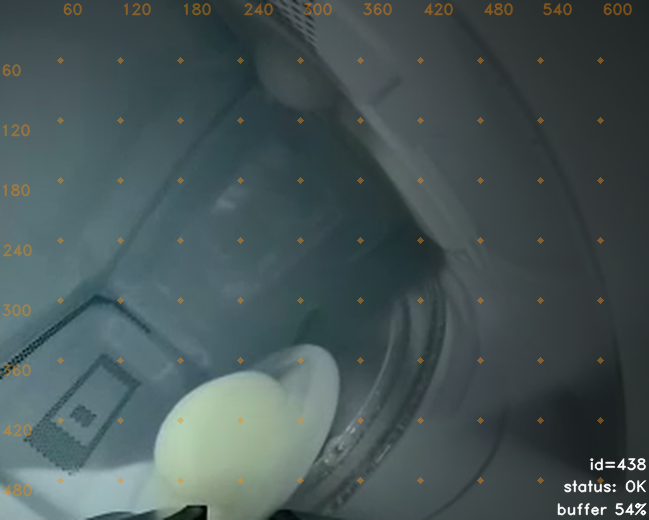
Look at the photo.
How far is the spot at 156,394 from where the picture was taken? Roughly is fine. approx. 281mm
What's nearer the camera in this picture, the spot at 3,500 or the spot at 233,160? the spot at 3,500
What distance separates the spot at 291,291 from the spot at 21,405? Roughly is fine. approx. 278mm
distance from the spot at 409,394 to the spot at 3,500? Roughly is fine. approx. 268mm
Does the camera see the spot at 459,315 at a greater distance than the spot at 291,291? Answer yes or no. no
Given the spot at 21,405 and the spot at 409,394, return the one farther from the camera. the spot at 21,405
